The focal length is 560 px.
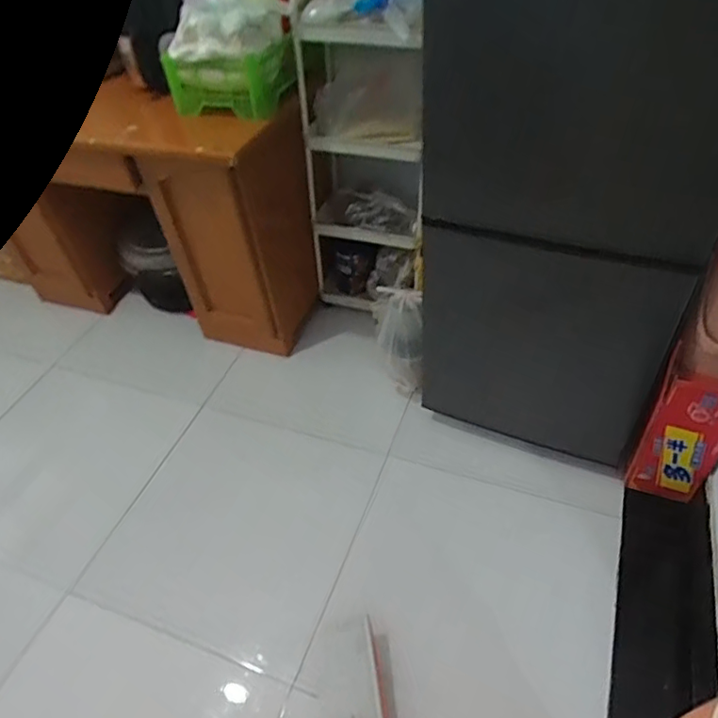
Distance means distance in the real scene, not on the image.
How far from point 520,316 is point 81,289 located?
5.140 feet

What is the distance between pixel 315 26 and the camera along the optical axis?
1398 millimetres

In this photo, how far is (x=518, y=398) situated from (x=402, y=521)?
18.06 inches

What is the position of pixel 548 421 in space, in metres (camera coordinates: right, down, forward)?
(0.475, 0.157, 1.407)

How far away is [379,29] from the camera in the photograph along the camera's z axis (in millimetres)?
1353

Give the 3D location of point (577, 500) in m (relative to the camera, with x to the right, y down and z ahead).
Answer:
(0.546, 0.355, 1.405)

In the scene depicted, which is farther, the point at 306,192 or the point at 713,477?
the point at 306,192

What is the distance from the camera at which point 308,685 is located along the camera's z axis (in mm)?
1117

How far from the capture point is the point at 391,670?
1.15 metres

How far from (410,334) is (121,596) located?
1.02 metres

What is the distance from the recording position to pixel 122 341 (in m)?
1.99

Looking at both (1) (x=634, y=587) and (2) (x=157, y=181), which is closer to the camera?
(1) (x=634, y=587)

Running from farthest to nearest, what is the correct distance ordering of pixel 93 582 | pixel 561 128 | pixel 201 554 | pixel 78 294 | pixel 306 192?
pixel 78 294, pixel 306 192, pixel 201 554, pixel 93 582, pixel 561 128

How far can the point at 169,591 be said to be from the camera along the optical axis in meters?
1.48

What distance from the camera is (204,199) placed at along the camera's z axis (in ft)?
4.90

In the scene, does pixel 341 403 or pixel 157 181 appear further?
pixel 341 403

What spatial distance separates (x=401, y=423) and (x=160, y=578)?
766mm

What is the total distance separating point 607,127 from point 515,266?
1.523 ft

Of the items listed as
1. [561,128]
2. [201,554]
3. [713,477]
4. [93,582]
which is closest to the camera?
[561,128]

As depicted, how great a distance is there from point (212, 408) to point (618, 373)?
1092mm

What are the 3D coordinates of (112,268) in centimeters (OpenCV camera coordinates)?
(-85.8, -31.7, 195.7)

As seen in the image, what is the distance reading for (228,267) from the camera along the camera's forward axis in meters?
1.68

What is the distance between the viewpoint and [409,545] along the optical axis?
4.940 feet
